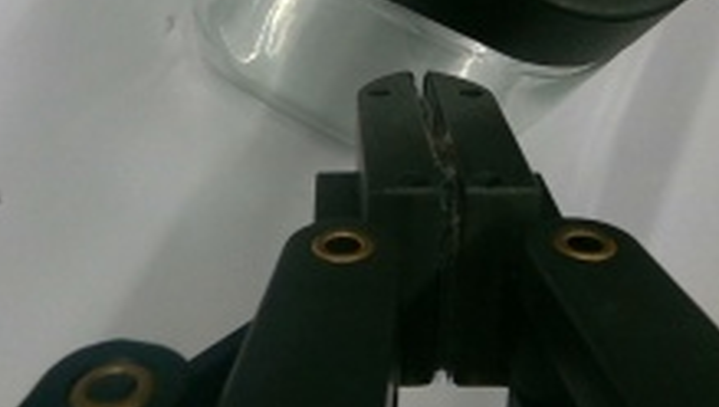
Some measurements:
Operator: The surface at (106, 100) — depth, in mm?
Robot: 150
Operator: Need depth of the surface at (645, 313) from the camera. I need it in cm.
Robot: 6.6
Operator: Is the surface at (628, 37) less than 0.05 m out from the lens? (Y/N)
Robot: N
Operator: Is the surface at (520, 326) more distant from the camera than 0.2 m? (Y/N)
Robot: N
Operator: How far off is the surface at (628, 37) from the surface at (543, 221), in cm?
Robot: 2.4
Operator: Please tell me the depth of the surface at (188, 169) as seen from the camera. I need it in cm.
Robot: 15.0
